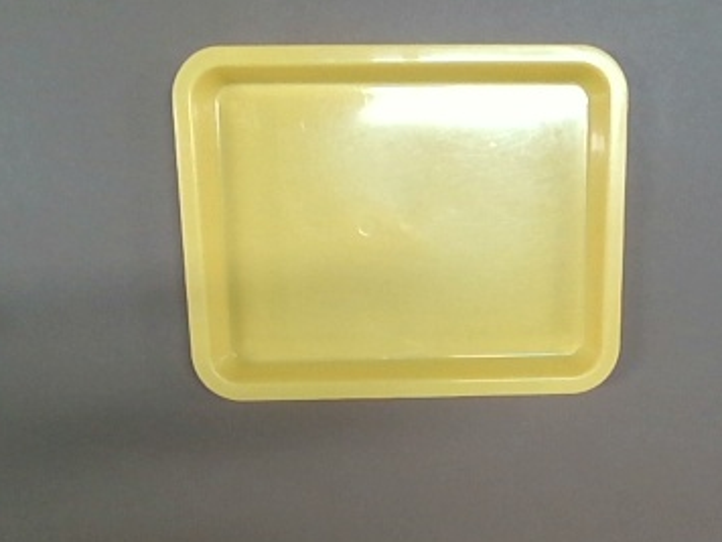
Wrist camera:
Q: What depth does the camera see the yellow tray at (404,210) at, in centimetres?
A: 61.5 cm
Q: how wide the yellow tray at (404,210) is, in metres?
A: 0.329 m
